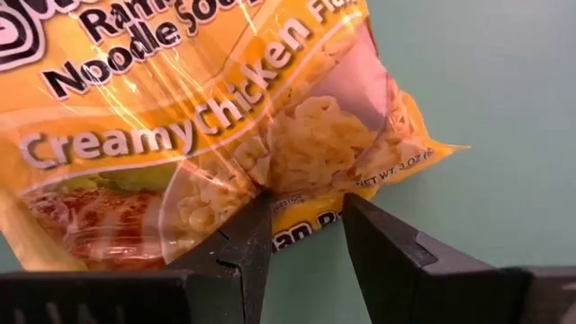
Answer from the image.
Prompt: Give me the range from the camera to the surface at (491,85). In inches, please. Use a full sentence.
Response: The camera sees the surface at (491,85) at a depth of 4.7in.

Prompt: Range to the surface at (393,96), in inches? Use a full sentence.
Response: The range from the camera to the surface at (393,96) is 3.5in.

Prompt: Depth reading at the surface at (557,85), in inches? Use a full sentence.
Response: The surface at (557,85) is at a depth of 4.6in.

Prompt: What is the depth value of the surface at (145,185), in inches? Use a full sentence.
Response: The scene depth at the surface at (145,185) is 3.4in.

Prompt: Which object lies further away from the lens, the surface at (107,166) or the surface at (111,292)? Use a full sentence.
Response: Of the surface at (107,166) and the surface at (111,292), the more remote from the camera is the surface at (107,166).

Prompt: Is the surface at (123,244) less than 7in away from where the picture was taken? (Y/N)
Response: Y

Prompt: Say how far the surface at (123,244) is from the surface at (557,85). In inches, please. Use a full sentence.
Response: The surface at (123,244) and the surface at (557,85) are 6.7in apart.

